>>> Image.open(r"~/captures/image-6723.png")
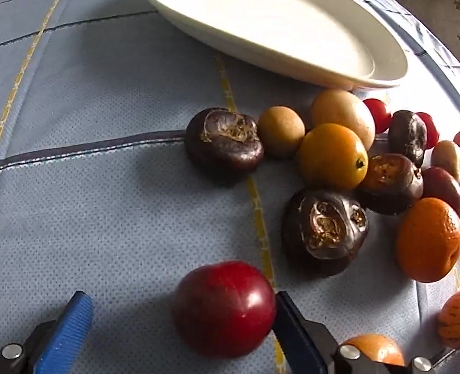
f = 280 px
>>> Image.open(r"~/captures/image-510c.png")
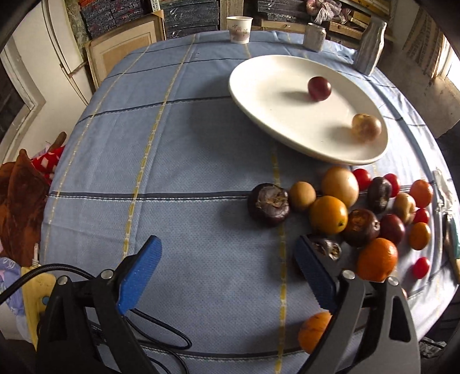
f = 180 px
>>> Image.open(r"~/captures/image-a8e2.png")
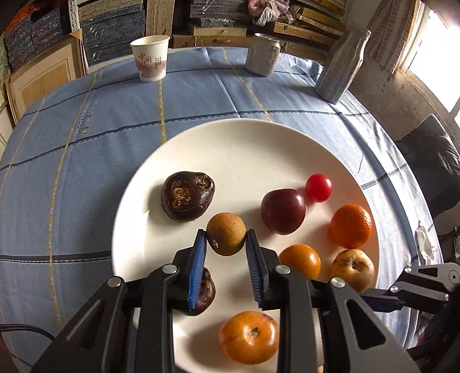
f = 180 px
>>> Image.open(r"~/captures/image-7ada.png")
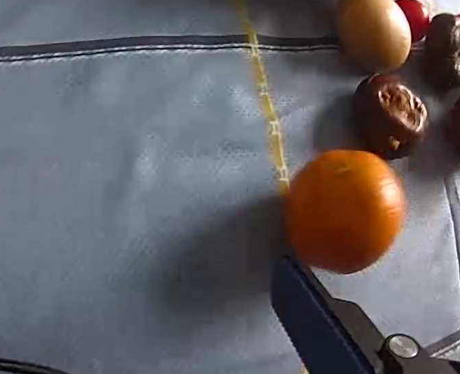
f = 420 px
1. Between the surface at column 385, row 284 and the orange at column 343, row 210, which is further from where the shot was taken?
the surface at column 385, row 284
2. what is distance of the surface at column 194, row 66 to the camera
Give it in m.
0.183 m
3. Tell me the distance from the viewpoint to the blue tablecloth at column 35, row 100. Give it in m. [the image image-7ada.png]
0.157 m
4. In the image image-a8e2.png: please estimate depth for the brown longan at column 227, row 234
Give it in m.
0.109 m
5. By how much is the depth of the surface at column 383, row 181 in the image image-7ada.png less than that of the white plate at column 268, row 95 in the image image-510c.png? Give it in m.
0.093 m
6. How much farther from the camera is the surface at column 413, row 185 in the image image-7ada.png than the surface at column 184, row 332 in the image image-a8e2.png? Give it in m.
0.100 m
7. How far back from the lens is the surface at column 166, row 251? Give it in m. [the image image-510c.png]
0.155 m
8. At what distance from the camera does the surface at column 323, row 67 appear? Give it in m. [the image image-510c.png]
0.256 m
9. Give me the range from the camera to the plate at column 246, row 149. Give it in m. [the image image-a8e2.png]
0.198 m
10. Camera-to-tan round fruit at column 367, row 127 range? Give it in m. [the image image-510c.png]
0.171 m
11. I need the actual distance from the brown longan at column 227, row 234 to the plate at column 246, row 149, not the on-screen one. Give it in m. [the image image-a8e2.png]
0.115 m
